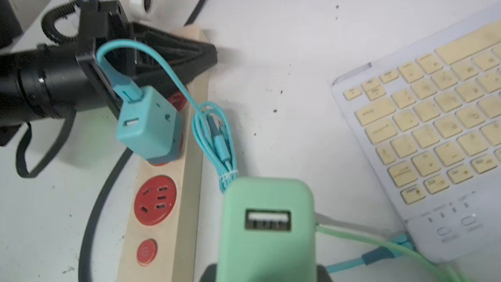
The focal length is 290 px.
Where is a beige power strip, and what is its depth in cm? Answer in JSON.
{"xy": [154, 280], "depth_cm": 20.0}
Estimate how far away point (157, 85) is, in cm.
25.5
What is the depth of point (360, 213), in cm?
20.8
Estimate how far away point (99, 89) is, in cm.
23.5
